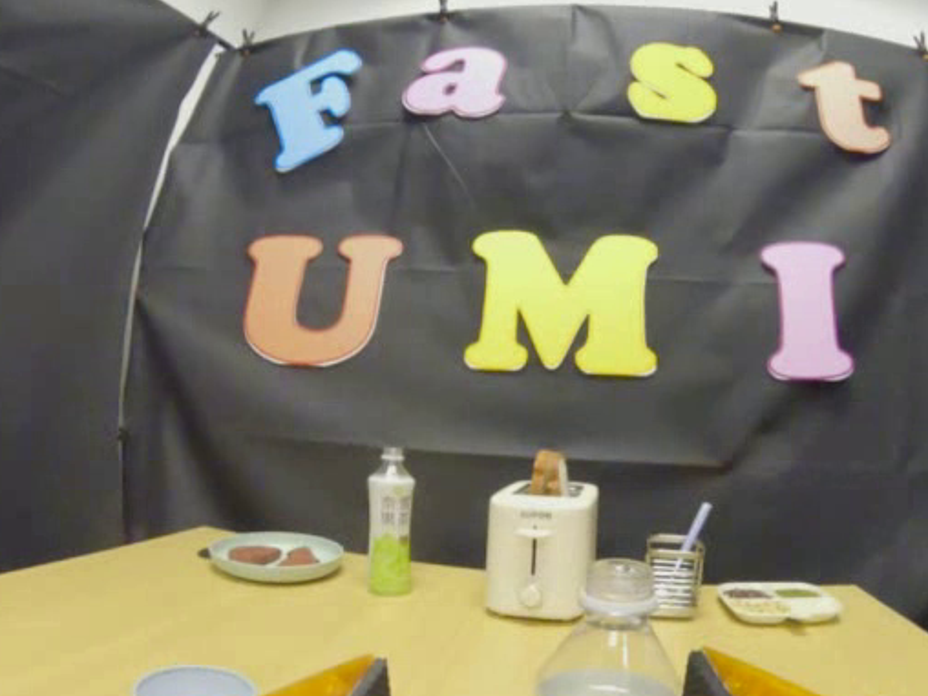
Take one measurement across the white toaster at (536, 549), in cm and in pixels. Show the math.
True span ≈ 12.0 cm
Endpoints: (486, 547), (592, 552)
Span in the image = √((592 − 486)² + (552 − 547)²) = 106 px
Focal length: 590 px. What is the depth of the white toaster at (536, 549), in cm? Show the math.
Depth = focal length × true span ÷ span in the image = 590 × 12.0 ÷ 106 = 66.8 cm
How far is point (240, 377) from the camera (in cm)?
99.9
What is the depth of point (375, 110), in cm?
103.5
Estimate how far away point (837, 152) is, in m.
0.911
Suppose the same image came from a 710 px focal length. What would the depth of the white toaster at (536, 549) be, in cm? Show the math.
Depth = focal length × true span ÷ span in the image = 710 × 12.0 ÷ 106 = 80.4 cm
